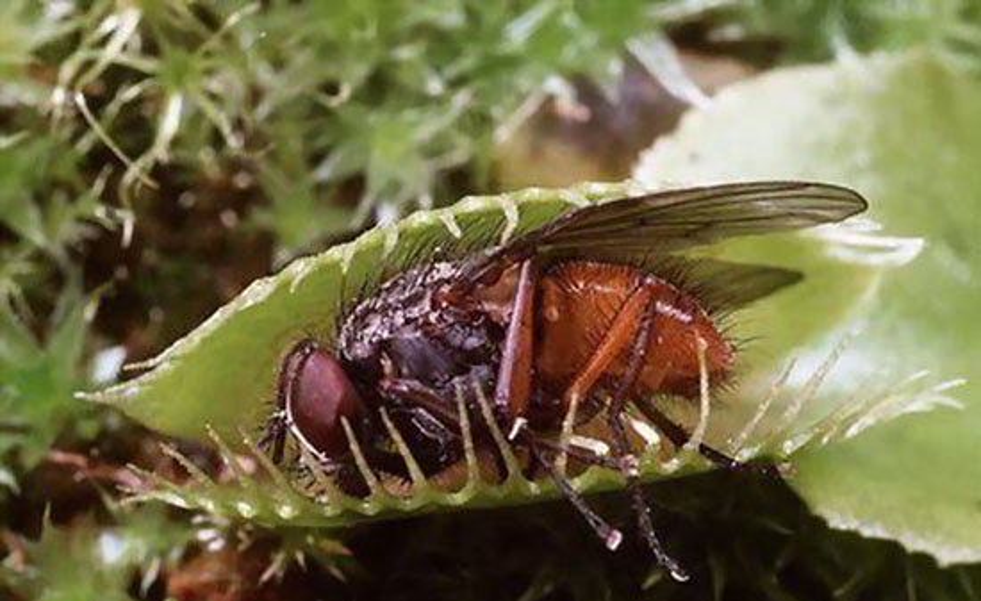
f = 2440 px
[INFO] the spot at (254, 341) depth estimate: 2 inches
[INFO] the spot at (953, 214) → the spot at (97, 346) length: 1 inch
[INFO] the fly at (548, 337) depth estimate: 2 inches
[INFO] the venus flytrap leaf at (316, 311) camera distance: 2 inches
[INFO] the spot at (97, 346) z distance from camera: 3 inches
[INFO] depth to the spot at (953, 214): 3 inches
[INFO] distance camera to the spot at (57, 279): 3 inches
